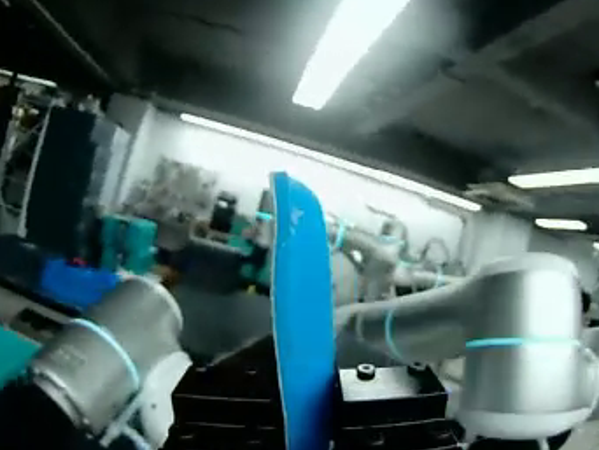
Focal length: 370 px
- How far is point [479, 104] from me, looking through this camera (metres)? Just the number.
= 3.57
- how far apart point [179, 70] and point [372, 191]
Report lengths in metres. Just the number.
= 3.33
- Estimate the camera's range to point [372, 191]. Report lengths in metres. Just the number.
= 5.32
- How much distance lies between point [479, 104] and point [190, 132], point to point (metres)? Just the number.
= 3.95
